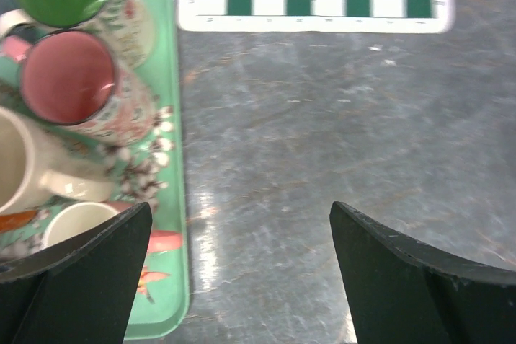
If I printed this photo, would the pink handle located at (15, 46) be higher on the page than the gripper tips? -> Yes.
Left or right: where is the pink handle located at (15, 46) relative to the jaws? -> Left, no doubt.
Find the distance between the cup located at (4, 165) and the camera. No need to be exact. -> 0.30 m.
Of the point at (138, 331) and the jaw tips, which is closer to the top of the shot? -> The jaw tips are nearer the top of the shot than the point at (138, 331).
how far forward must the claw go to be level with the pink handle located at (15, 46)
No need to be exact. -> 0.18 m or so.
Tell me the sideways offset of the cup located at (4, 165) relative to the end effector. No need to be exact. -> My estimate is 0.23 m left.
